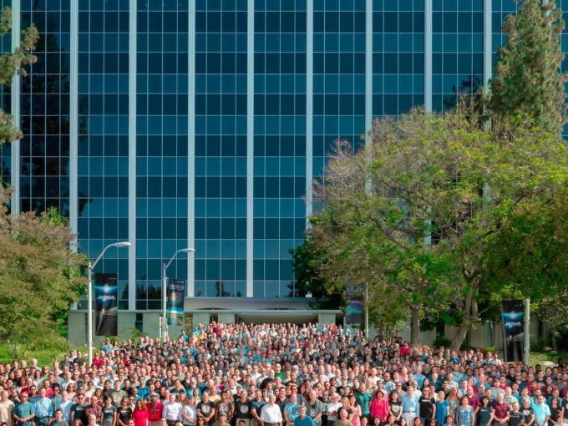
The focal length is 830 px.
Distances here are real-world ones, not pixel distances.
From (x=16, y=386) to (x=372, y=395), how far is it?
8.38m

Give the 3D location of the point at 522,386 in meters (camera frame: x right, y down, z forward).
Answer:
(5.74, 4.17, 19.88)

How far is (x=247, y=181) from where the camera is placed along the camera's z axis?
65.7 metres

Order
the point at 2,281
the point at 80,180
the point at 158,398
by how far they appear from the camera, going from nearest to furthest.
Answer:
the point at 158,398 < the point at 2,281 < the point at 80,180

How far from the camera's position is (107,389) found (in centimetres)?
1919

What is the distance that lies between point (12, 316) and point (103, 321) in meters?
2.88

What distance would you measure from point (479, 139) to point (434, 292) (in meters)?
6.44

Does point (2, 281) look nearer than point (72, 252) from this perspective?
Yes

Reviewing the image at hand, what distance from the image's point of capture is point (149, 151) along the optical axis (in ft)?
215

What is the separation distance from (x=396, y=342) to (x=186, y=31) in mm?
38636

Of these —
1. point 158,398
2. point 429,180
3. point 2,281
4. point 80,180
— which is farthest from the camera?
point 80,180

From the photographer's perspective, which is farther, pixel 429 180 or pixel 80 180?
pixel 80 180

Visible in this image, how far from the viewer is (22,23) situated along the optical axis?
214ft

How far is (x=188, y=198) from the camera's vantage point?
65.4 m

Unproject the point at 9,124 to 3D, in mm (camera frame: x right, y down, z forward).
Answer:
(-13165, -4223, 39823)

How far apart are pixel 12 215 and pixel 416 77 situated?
40174 millimetres

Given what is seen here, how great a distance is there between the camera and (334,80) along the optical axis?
65.9 metres

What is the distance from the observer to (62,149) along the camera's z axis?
2566 inches

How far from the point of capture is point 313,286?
63.3 m

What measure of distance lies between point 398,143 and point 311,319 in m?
31.0

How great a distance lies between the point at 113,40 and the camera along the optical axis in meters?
65.9

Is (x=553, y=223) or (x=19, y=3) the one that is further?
(x=19, y=3)

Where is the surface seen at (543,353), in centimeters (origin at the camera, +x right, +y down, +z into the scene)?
(1515, 823, 4833)
